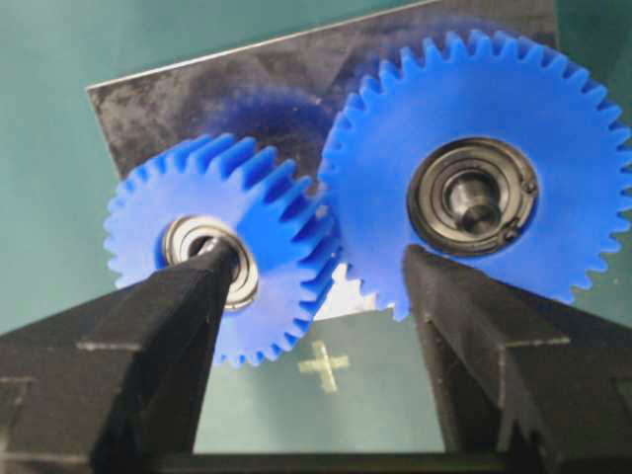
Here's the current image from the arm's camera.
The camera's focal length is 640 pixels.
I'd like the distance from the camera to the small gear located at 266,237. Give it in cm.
Approximately 15.7cm.
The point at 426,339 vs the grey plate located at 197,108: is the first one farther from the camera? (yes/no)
No.
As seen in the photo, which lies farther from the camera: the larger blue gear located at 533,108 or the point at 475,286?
The larger blue gear located at 533,108.
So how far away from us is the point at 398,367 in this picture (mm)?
Approximately 264mm.
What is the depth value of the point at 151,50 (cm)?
Approximately 21.9cm.
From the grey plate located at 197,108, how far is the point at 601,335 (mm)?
Approximately 155mm.
